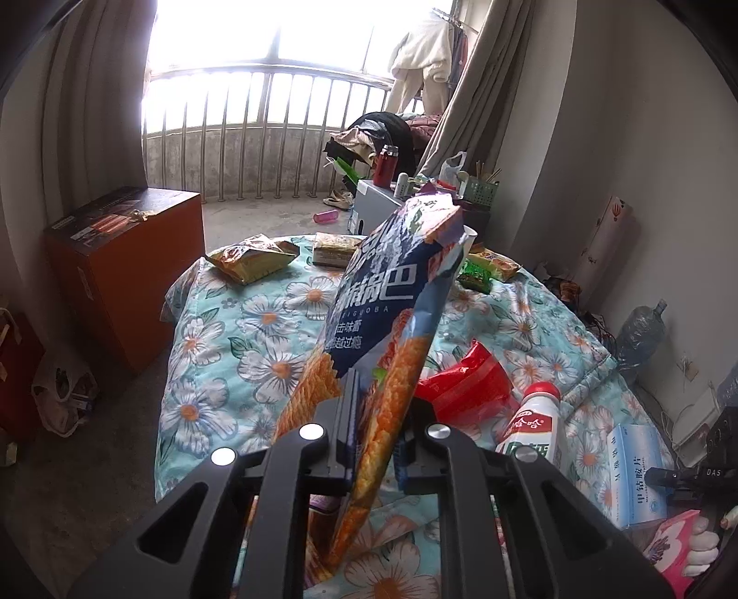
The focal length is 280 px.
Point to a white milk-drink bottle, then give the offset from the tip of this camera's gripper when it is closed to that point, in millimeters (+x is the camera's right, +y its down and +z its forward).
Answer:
(535, 424), offset (131, 55, 52)

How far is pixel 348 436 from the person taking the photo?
0.08 m

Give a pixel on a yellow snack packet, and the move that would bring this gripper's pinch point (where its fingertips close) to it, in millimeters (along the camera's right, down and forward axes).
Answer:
[252,261], offset (-141, -94, 189)

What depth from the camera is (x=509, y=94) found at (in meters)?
1.04

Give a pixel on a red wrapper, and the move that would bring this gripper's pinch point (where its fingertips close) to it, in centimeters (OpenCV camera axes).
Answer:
(466, 383), offset (8.4, 2.8, 9.8)

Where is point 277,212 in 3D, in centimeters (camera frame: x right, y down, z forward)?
(-62.9, -67.1, 180.0)

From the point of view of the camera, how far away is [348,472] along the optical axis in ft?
0.22

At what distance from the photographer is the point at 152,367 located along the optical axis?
2.302 ft

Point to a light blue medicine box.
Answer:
(639, 475)

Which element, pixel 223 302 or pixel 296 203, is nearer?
pixel 223 302

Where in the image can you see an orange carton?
(125, 272)

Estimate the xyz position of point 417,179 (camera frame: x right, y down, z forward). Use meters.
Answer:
(0.220, -0.599, 1.196)

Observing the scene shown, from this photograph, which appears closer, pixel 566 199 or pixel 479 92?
pixel 479 92

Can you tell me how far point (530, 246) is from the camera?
1.40 m

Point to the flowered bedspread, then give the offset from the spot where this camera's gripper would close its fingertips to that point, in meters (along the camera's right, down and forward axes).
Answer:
[258,350], offset (-0.099, 0.002, 0.111)

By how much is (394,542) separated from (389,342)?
0.487ft

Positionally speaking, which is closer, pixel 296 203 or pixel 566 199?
pixel 566 199

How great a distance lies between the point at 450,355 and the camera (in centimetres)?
28.0

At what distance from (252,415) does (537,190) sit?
58.72 inches

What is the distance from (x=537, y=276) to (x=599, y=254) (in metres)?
0.44

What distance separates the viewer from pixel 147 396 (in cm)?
62.4

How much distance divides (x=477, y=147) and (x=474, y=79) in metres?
0.40

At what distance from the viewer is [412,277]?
10.8cm
